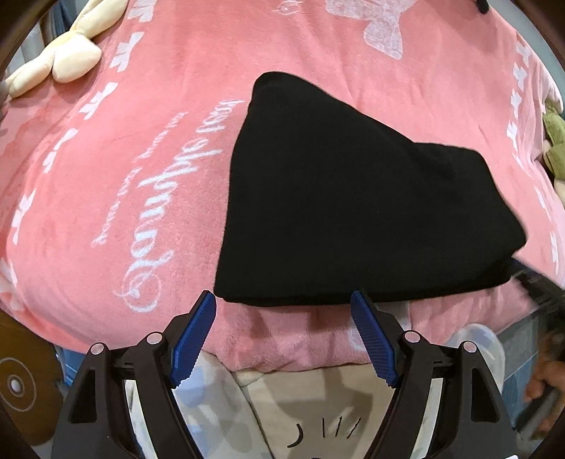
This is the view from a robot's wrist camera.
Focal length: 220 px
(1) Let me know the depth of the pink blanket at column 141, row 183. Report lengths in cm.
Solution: 19.9 centimetres
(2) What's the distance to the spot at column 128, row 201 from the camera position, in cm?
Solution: 19.0 centimetres
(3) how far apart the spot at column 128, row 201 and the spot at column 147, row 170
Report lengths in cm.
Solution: 4.2 centimetres
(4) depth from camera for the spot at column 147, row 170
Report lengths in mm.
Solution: 207 millimetres
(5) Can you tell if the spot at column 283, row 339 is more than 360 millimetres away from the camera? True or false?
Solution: False
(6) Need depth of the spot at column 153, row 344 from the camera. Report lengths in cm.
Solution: 6.4 centimetres
